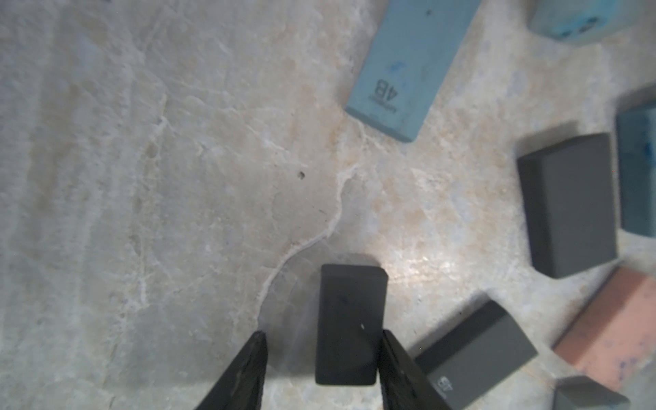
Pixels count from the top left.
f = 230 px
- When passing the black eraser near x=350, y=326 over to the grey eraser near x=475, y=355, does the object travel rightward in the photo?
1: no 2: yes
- 2
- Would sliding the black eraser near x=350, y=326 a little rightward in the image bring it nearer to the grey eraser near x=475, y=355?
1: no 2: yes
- 2
